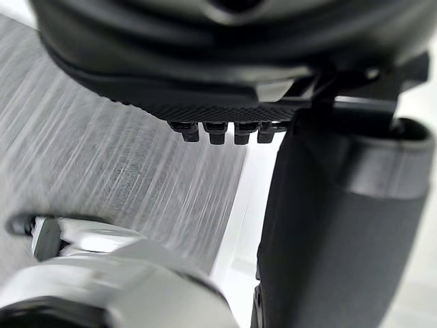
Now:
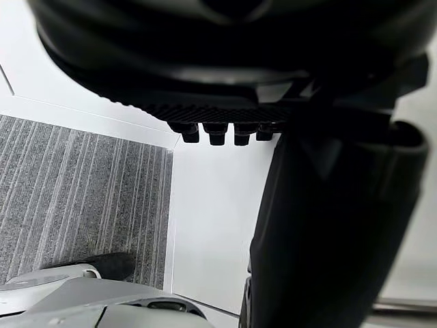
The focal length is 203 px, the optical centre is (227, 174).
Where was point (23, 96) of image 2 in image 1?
hidden
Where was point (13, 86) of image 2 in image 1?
hidden
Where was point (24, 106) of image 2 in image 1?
hidden
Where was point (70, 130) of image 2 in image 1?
hidden
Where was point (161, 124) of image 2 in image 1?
hidden
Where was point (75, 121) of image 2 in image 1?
hidden
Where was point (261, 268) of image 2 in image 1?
on the gripper
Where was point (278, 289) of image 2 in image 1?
on the gripper
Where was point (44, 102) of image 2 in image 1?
hidden
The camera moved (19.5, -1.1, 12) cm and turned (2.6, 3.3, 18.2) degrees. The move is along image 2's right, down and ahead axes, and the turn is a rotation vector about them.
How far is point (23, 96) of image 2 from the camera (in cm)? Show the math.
Match in image 1: hidden, so can't triangulate
Depth ≈ 46.5 cm
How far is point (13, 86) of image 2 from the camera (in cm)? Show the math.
Match in image 1: hidden, so can't triangulate
Depth ≈ 43.4 cm
